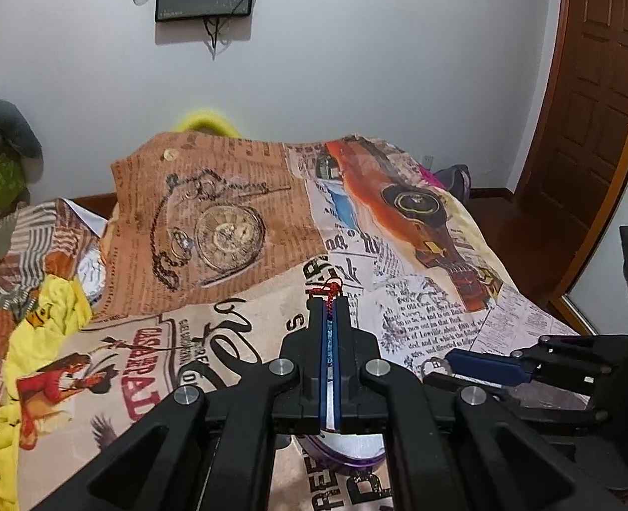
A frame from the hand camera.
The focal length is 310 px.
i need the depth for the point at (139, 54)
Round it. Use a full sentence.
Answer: The point at (139, 54) sits 0.92 m from the camera.
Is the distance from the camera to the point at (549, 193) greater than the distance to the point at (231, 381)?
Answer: yes
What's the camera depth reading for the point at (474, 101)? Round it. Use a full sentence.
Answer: In camera coordinates, the point at (474, 101) has a depth of 1.46 m.
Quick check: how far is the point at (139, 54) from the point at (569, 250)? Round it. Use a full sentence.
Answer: A string stretched from the point at (139, 54) to the point at (569, 250) would measure 2.56 m.
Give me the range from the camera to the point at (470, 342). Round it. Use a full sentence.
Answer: Judging by eye, the point at (470, 342) is 0.31 m from the camera.
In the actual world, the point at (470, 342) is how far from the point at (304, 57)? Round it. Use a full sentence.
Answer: The distance separating the point at (470, 342) and the point at (304, 57) is roughly 1.29 m.
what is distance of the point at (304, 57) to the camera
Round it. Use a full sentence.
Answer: The range from the camera to the point at (304, 57) is 1.14 m.
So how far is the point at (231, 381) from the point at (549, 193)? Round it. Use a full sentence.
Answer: The point at (231, 381) and the point at (549, 193) sit about 2.15 m from each other.
